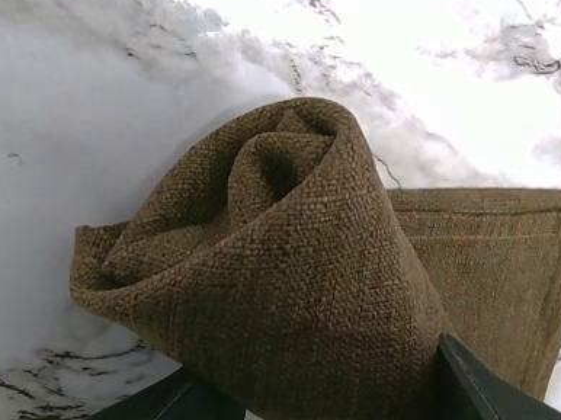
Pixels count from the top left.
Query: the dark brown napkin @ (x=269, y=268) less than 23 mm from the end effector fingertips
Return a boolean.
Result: false
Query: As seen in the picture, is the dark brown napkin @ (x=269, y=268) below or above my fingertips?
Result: above
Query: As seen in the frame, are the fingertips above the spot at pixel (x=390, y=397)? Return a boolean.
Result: true
